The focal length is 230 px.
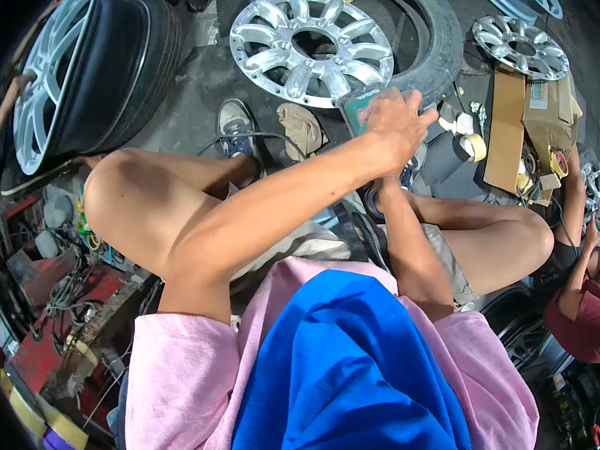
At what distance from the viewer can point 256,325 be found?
19.9 centimetres

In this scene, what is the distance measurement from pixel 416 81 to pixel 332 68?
7.65 inches

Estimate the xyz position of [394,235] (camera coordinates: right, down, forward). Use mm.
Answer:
(154, 16, 356)

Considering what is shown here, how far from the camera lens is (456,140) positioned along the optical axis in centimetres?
55.2

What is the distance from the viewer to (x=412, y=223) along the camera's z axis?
1.118 feet

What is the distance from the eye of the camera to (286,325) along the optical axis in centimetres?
20.8

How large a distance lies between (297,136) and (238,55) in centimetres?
26.0

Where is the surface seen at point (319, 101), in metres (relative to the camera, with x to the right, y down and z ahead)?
(0.031, -0.229, 0.381)

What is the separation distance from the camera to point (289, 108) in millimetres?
532

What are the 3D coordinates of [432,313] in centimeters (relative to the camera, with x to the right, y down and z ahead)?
(18.0, 12.1, 26.1)

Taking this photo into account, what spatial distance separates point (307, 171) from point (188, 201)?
6.07 inches

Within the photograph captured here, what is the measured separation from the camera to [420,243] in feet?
1.066

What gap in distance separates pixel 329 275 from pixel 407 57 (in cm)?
65.1

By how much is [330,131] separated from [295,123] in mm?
97

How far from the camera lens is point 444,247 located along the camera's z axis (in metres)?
0.341

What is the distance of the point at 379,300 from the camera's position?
0.701 feet

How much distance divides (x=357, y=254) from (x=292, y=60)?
38.9 centimetres

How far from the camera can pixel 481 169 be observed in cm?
56.9
